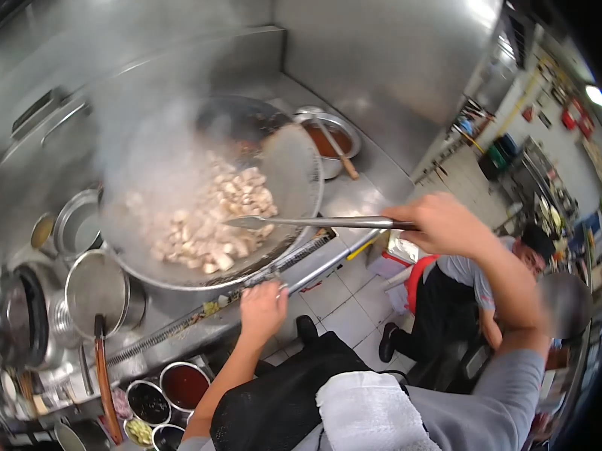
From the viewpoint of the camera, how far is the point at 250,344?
430mm

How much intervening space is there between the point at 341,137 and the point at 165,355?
1.059 m

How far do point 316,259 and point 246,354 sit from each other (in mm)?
456

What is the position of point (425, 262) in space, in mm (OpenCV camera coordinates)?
(769, 220, 1265)

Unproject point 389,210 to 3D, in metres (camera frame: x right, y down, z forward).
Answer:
(0.137, -0.023, 0.340)

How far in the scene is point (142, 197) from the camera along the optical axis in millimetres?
595

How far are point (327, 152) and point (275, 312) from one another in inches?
31.82

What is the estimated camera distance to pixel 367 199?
994mm

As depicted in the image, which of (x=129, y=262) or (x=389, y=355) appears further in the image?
(x=389, y=355)

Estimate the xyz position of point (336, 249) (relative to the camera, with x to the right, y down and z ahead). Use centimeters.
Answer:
(13.4, 8.7, 85.5)

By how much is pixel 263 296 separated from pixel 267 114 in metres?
0.629

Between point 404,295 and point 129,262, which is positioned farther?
point 404,295

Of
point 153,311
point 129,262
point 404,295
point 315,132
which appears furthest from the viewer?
point 404,295

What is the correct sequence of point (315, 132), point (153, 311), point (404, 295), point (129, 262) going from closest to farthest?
point (129, 262)
point (153, 311)
point (315, 132)
point (404, 295)

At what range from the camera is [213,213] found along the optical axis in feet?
2.045

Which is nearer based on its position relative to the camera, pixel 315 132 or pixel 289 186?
pixel 289 186

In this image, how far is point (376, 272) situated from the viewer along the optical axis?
5.447ft

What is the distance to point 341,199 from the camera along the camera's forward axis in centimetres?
99.5

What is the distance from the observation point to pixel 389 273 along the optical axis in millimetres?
1658

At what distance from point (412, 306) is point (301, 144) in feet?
3.774

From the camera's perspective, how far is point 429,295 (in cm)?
109.3

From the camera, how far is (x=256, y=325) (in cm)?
43.9

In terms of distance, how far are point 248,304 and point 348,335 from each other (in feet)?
4.193
